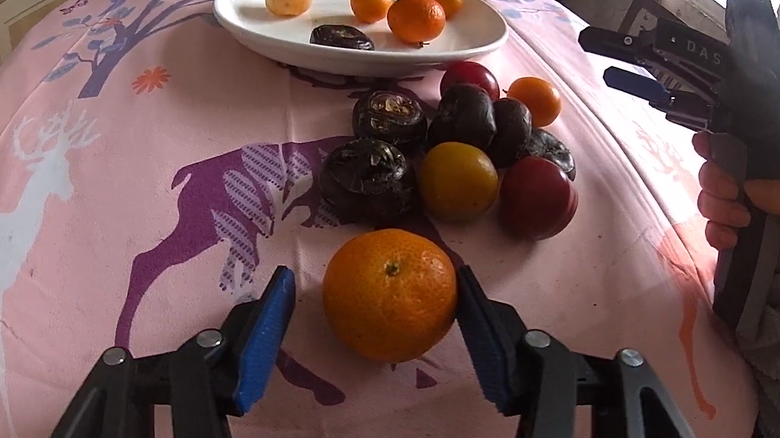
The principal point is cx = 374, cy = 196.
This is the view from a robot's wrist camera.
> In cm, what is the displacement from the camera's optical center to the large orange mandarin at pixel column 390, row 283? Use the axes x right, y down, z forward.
(0.5, 2.7, 9.5)
